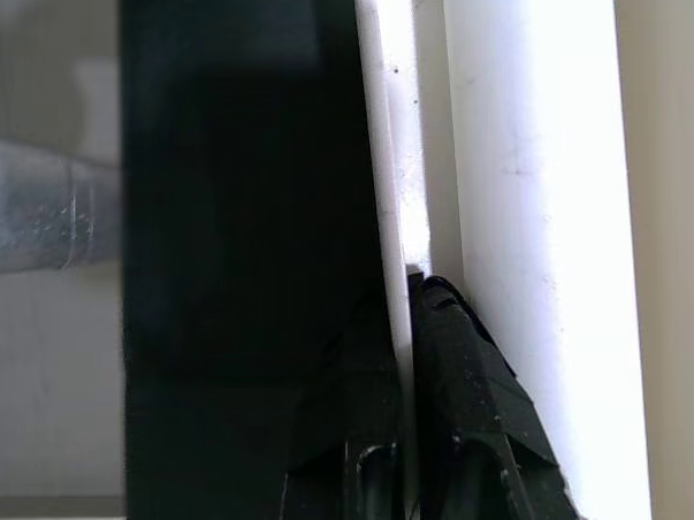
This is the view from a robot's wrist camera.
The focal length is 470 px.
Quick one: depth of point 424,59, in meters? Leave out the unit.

0.097

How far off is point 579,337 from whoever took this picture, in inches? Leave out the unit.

3.2

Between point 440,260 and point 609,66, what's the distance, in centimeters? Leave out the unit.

4.6

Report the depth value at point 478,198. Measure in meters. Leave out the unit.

0.091

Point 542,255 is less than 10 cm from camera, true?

yes

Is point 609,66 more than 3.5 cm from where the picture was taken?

yes

